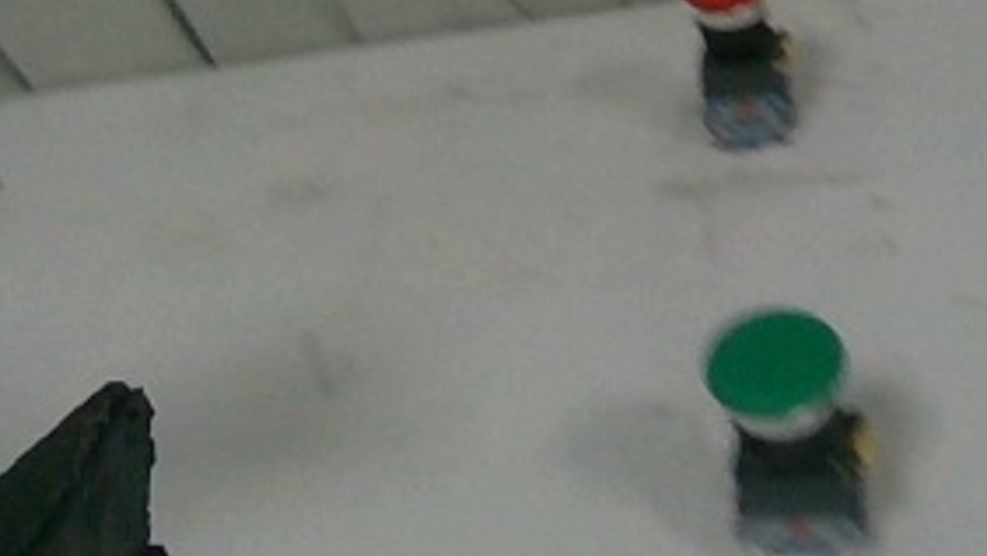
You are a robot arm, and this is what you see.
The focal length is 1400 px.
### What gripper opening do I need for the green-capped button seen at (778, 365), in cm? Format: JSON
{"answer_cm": 3.6}

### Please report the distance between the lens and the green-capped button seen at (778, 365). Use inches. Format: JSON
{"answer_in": 14.6}

